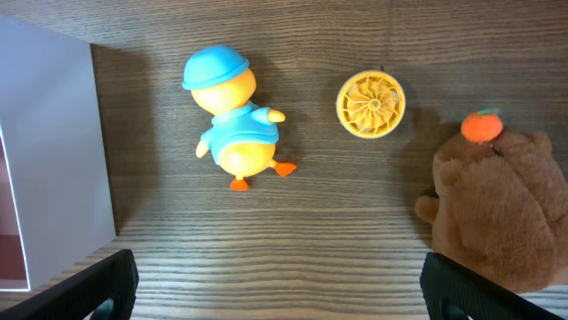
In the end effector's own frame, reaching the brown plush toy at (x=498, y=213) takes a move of 133 millimetres to the right, 32 millimetres down and 75 millimetres forward.
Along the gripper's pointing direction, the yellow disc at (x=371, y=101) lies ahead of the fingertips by 144 millimetres.
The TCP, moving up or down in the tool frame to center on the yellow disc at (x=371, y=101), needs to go 20 millimetres up.
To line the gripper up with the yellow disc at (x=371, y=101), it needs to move 67 millimetres to the right.
